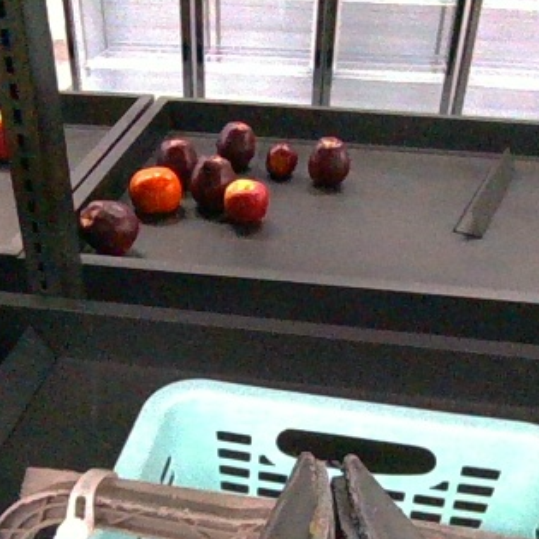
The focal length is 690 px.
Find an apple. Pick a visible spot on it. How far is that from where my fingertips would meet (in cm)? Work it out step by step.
Where the fingertips would meet: pixel (324, 473), depth ≈ 10.2 cm
Apple: pixel (243, 197), depth ≈ 110.2 cm
Forward = object depth − fingertip depth = 110.2 − 10.2 = 100.0 cm
Right of the fingertips ≈ -4.2 cm
Down from the fingertips ≈ -23.3 cm
Straight-line distance = √(forward² + right² + down²) = √(100.0² + (-4.2)² + (-23.3)²) = 102.8 cm
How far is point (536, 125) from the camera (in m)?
1.388
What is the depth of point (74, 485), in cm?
24.8
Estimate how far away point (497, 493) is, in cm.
45.1
